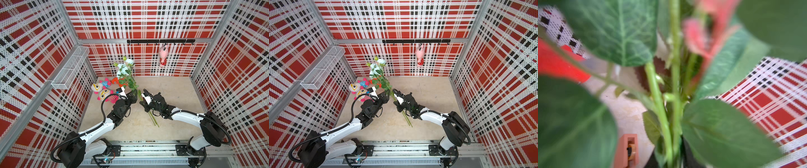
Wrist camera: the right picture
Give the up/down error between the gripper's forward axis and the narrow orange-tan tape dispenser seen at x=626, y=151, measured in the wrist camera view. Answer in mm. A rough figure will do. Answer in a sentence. You need 184 mm down.
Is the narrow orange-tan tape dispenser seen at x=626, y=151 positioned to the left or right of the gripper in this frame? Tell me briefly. Left, that's it.
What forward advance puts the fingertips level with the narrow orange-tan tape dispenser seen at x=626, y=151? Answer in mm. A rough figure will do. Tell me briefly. 89 mm from the fingertips.
